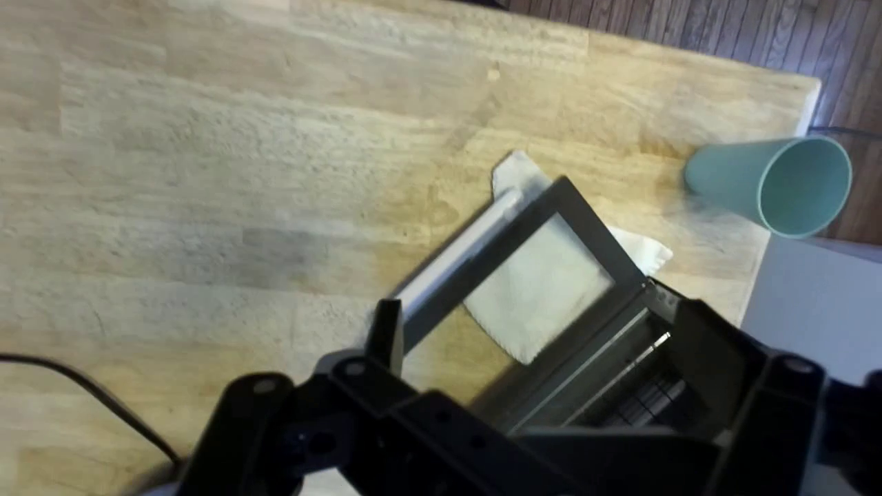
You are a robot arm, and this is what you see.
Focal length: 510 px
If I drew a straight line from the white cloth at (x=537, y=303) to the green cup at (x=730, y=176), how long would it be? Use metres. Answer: 0.221
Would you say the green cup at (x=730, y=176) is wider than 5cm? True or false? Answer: True.
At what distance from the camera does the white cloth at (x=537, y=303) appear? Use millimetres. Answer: 541
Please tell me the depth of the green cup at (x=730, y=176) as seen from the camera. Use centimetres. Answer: 47.4
